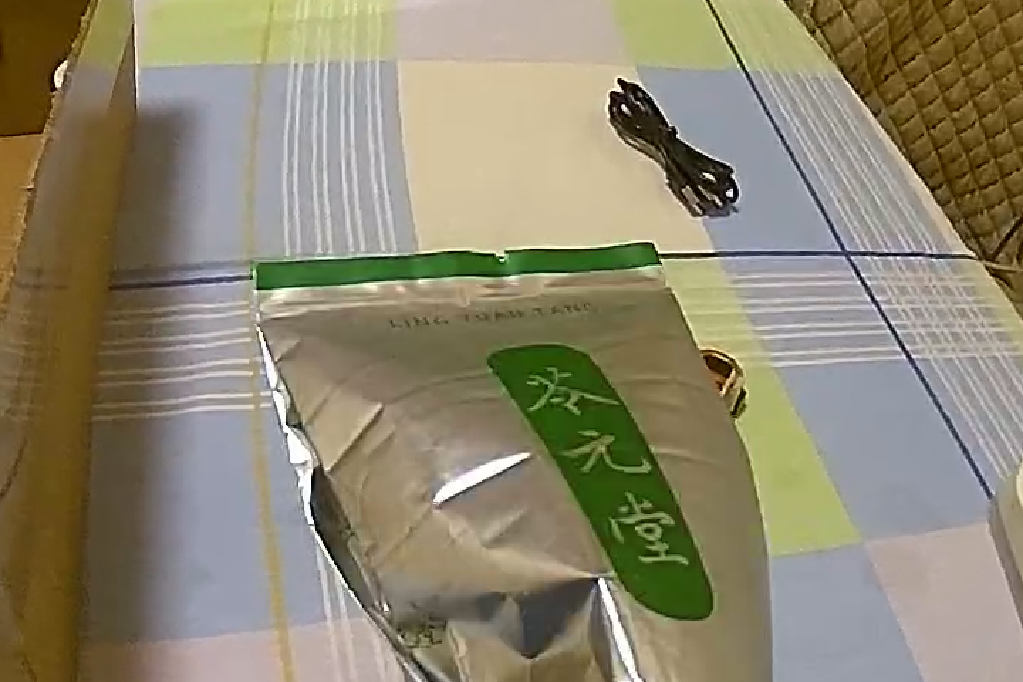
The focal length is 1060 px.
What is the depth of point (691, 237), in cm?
51.7
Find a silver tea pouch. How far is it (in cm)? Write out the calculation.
Position in the image: (520, 458)
Opposite edges: (398, 651), (766, 564)
Size in pixels = √((766 - 398)² + (651 - 564)²) = 378 px
Physical size ≈ 5.4 cm
Depth = focal length × physical size / size in pixels = 1060 × 5.4 / 378 = 15.1 cm
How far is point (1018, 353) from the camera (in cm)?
52.2
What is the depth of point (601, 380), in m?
0.167
